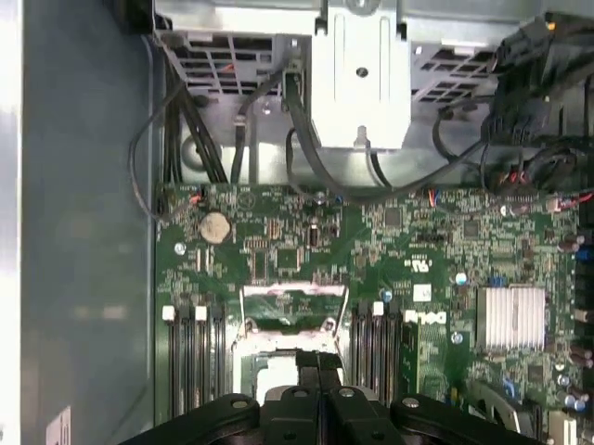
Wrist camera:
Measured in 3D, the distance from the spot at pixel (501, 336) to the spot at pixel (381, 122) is 184 millimeters.
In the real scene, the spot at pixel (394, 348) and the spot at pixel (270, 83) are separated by 198 millimeters, point to point.
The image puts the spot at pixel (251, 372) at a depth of 251 millimeters.
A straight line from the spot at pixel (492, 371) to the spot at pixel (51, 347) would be 278 millimeters long.
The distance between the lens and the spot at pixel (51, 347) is 133 millimeters.
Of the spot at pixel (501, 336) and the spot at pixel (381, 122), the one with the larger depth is the spot at pixel (501, 336).
